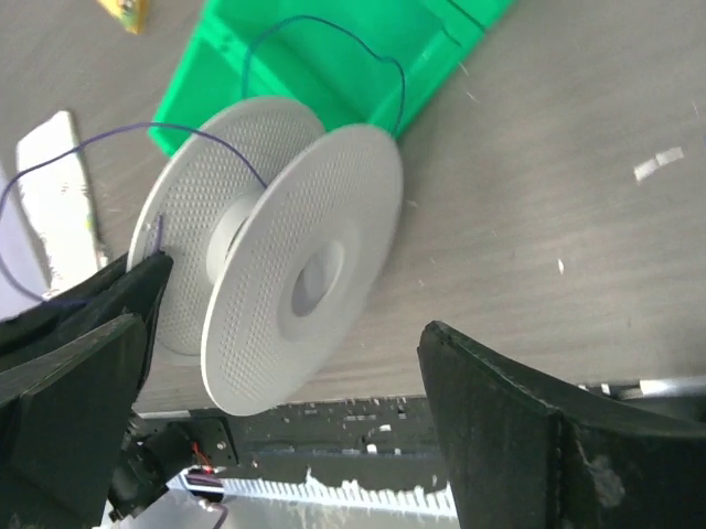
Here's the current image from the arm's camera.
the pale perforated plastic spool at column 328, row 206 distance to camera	268 mm
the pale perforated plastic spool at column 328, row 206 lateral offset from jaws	Right by 26 mm
